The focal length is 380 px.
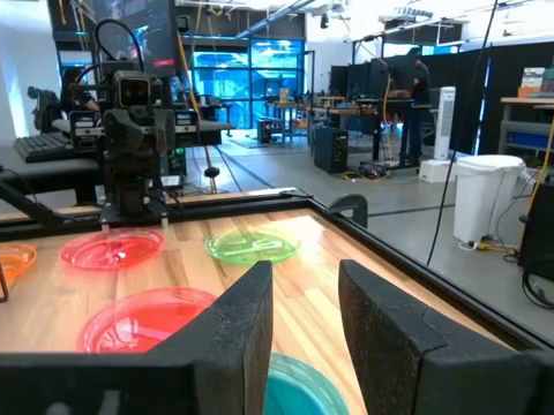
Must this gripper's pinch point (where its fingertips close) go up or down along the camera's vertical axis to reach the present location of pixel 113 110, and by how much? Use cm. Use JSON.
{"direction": "up", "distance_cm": 16.0}

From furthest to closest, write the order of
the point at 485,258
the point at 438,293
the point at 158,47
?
the point at 485,258, the point at 158,47, the point at 438,293

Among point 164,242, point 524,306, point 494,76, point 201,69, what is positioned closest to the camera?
point 164,242

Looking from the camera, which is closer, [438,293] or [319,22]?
[438,293]

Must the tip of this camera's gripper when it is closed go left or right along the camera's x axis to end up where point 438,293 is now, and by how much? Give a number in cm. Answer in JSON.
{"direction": "right", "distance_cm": 19.8}

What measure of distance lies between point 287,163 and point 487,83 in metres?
2.678

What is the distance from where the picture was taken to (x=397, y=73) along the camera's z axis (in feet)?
14.064

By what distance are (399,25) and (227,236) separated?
5.700 metres

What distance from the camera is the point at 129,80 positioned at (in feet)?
1.785

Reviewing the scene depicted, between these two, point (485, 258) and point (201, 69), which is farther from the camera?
point (201, 69)

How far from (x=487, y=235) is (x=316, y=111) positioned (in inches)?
126.04

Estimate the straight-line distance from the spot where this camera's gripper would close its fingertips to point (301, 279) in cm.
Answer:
43.0

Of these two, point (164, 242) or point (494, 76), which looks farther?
point (494, 76)

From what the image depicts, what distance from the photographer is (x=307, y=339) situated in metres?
0.400

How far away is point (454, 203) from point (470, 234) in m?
0.868

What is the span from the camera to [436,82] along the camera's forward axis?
16.279ft

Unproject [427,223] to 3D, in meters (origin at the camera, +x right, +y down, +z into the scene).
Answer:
(1.280, 0.134, 3.171)

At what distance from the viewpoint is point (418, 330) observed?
65mm

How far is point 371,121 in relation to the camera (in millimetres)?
4987

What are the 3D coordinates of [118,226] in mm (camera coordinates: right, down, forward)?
(-301, 36, 702)

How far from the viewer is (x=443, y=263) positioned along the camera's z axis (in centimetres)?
253.1

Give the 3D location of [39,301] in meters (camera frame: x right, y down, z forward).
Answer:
(-0.303, 0.120, 0.470)

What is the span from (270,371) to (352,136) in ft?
16.951

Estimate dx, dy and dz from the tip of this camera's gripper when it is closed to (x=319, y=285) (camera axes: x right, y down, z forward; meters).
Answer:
(0.048, 0.089, 0.406)

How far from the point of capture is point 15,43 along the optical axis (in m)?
4.555

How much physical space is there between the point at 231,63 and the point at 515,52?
3654mm

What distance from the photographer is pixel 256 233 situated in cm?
69.4
